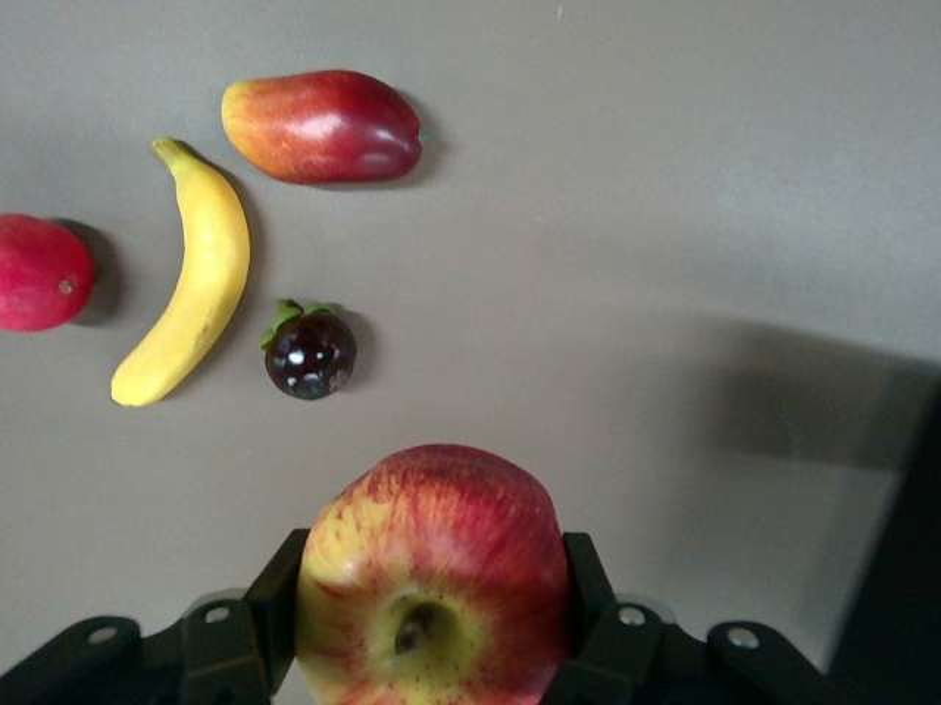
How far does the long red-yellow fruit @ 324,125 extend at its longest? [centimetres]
Around 11.5 centimetres.
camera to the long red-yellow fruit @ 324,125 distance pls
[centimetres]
Around 31.6 centimetres.
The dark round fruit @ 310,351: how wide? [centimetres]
Around 6.0 centimetres.
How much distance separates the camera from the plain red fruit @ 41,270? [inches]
Around 13.9 inches.
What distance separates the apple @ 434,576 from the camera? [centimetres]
Around 12.6 centimetres.
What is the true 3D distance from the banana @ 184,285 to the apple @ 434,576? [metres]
Around 0.320 metres.
